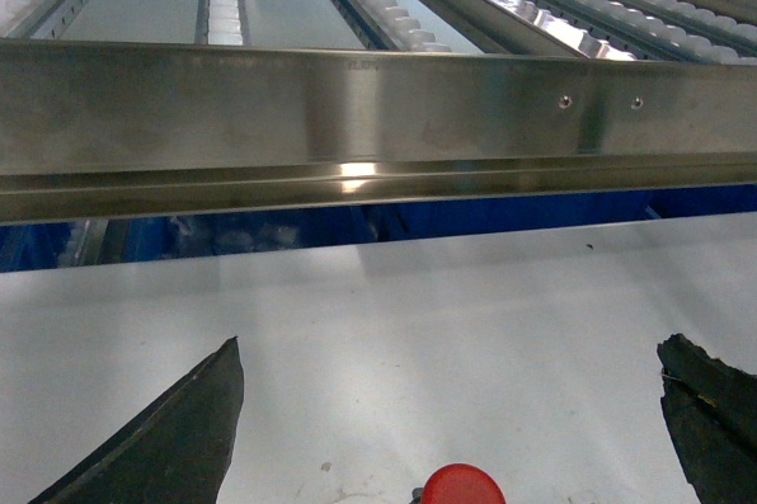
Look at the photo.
The arm brings its fingertips to the red button seen at (x=462, y=503) by translating the gripper 15 mm to the right, 129 mm down and 58 mm forward.
